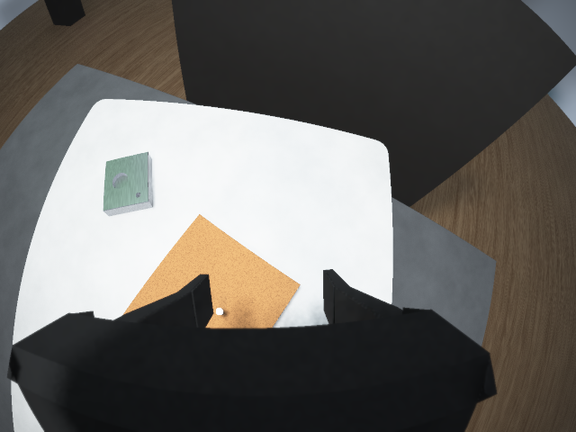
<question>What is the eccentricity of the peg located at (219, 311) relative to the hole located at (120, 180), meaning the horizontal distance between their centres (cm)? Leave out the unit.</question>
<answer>18.2</answer>
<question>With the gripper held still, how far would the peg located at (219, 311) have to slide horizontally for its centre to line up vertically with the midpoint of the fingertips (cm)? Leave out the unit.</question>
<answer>3.5</answer>
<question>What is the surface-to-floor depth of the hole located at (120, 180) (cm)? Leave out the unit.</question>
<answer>0.7</answer>
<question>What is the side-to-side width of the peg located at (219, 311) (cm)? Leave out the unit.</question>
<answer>0.6</answer>
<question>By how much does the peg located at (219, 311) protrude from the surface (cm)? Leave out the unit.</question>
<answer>2.0</answer>
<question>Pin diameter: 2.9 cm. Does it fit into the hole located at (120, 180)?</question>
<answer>No.</answer>
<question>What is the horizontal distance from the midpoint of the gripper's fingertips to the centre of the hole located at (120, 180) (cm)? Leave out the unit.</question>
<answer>20.1</answer>
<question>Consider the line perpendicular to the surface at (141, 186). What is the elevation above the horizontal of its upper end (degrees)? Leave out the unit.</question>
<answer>90</answer>
